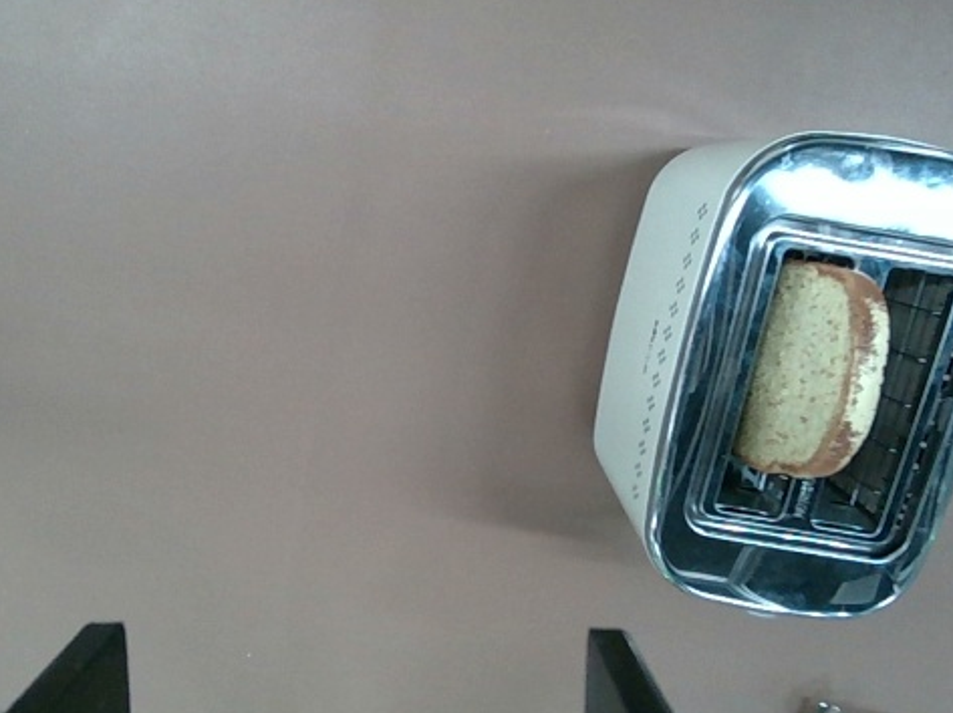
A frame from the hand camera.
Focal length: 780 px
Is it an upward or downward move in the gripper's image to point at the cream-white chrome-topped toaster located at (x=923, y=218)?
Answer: Up
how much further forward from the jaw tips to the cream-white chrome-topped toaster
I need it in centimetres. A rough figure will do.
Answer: ~22 cm
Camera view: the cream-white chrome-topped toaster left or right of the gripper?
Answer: Right
